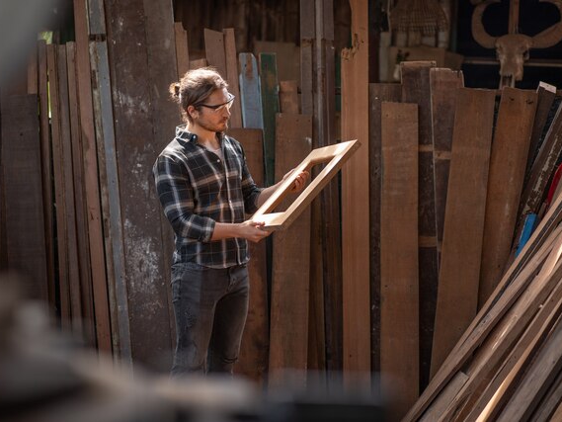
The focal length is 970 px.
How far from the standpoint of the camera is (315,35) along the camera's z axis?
5254 millimetres

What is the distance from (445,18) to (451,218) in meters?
4.06

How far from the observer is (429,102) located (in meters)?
5.19

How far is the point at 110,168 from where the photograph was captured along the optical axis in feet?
17.5

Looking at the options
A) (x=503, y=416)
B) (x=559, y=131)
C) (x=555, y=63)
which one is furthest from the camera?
(x=555, y=63)

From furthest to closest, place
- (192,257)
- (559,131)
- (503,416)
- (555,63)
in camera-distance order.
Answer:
(555,63)
(559,131)
(192,257)
(503,416)

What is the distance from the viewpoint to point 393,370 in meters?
5.30

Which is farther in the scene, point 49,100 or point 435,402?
point 49,100

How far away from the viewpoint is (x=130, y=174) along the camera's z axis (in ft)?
17.4

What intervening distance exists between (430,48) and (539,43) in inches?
43.5

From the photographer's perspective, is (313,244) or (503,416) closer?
(503,416)

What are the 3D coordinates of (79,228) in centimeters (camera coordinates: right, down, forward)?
(-116, 10, 557)

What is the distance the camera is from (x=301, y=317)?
531cm

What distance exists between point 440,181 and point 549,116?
665 mm

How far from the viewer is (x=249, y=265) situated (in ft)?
17.5

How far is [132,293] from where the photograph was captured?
5.38 metres

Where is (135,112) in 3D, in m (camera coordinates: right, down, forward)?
(-0.79, -0.54, 5.26)

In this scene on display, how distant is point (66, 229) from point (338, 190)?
1591 millimetres

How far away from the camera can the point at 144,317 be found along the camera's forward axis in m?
5.40

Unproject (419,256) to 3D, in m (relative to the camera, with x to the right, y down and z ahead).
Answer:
(0.75, 0.25, 5.28)

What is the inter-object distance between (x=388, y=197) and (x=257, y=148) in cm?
76

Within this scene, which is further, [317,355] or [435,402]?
[317,355]

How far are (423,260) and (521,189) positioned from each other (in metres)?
0.65
